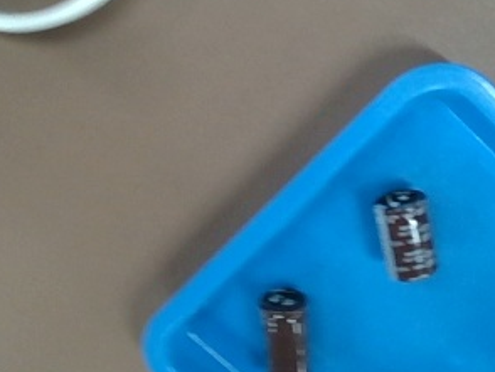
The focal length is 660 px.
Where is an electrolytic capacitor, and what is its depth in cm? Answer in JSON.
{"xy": [399, 212], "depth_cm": 35.9}
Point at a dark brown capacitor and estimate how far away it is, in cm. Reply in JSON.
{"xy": [280, 305], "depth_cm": 39.1}
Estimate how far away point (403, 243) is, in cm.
36.4
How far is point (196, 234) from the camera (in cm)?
40.7
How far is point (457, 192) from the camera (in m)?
0.383
